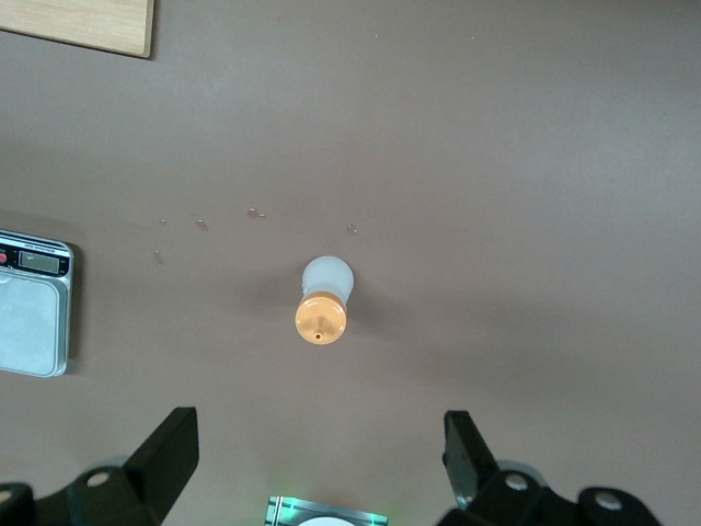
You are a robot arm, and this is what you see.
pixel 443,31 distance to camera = 51.9 centimeters
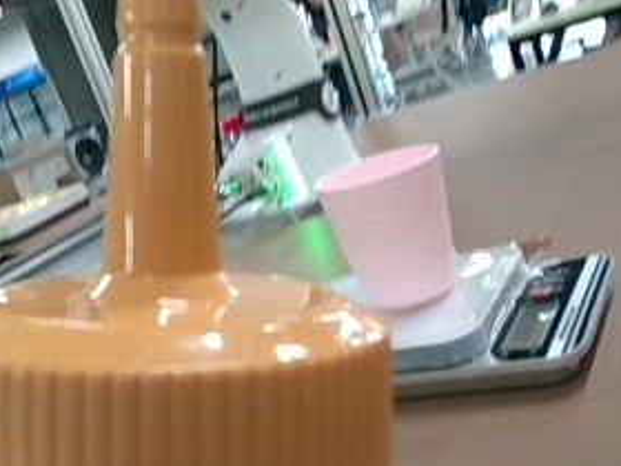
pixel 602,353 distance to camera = 46.6 centimeters
